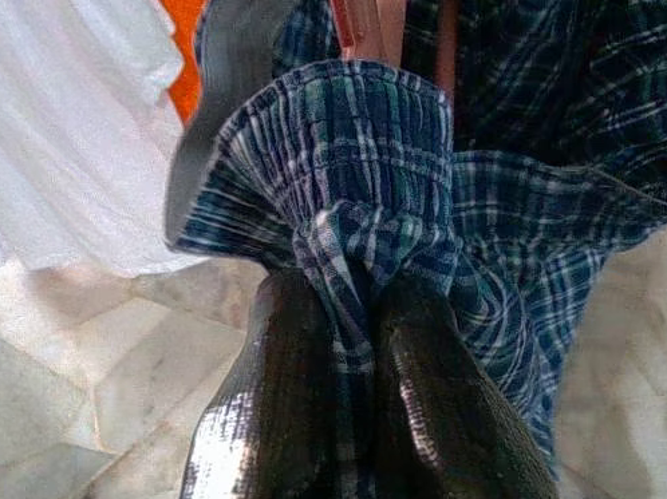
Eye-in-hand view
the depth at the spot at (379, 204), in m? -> 0.085
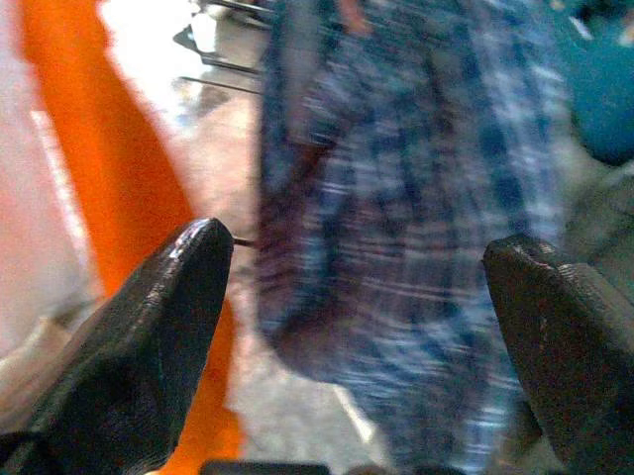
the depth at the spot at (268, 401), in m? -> 0.723
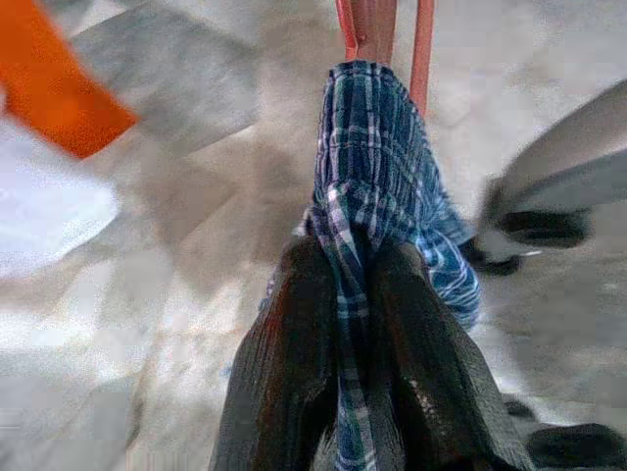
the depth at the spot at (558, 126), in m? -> 0.348
